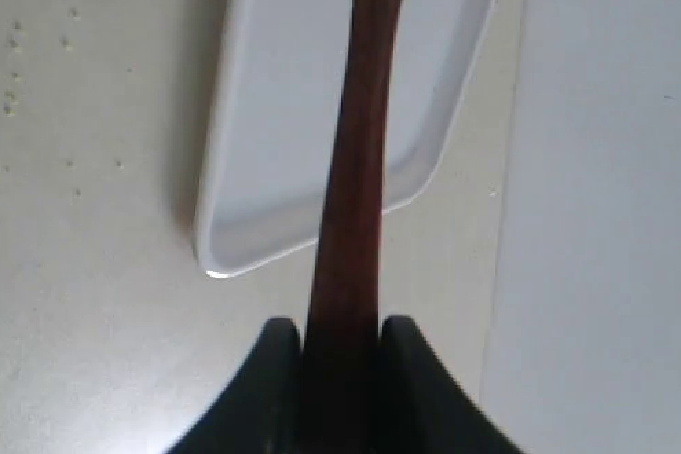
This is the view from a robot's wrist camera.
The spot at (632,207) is 10.2 centimetres above the table.
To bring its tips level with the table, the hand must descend 13.6 centimetres.
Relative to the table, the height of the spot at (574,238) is 6.8 centimetres.
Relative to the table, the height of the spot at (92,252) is 0.0 centimetres.
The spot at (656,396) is 16.8 centimetres above the table.
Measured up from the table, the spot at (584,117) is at 5.5 centimetres.
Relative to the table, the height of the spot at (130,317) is 0.0 centimetres.
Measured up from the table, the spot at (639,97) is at 8.5 centimetres.
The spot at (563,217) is 5.6 centimetres above the table.
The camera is 18.3 centimetres above the table.
